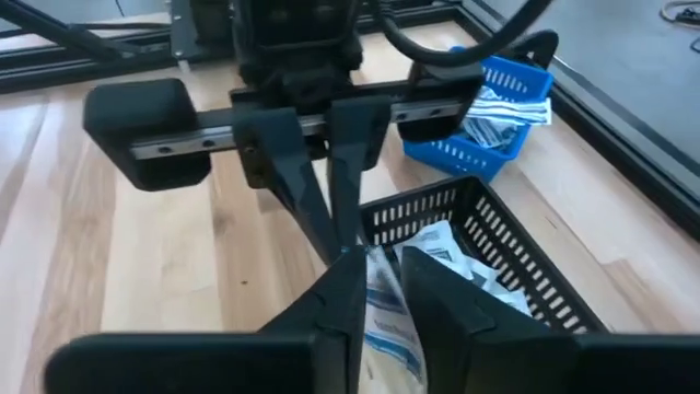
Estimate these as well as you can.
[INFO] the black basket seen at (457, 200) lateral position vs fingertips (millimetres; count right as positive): 79
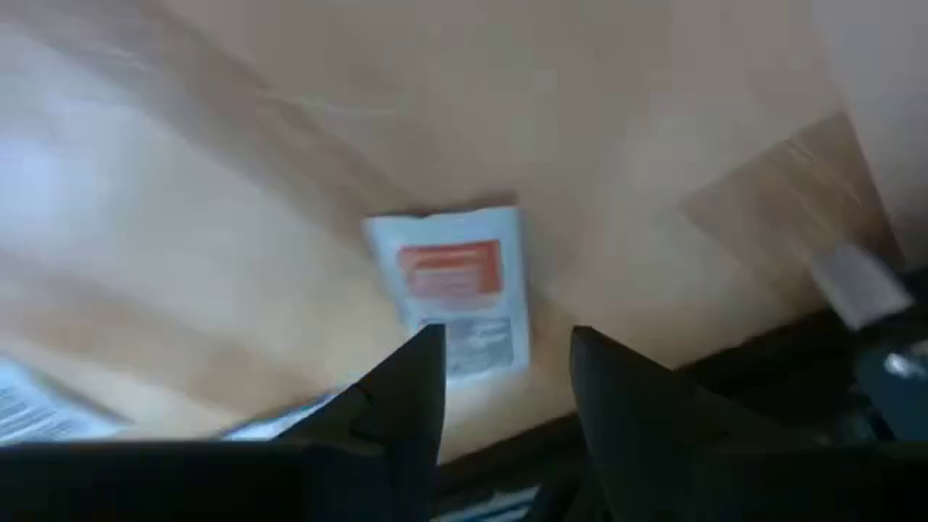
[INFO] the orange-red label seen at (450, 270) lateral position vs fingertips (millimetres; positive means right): -13
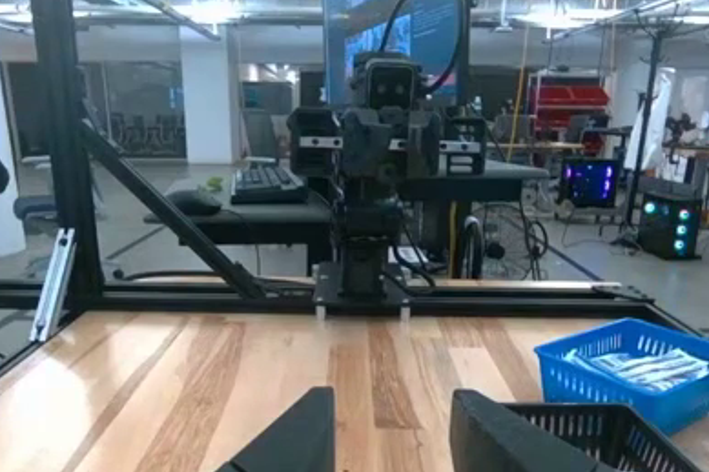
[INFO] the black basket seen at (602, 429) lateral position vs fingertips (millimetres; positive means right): 175
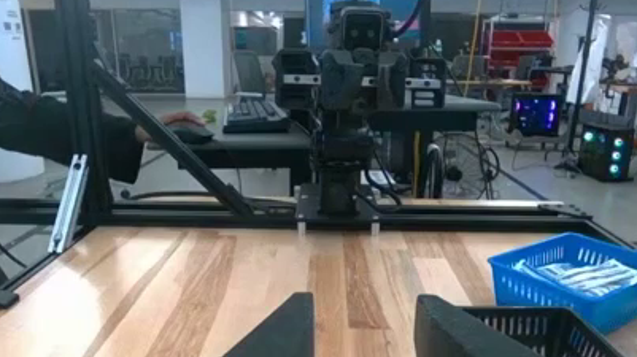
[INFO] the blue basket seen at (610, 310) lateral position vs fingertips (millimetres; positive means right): 244
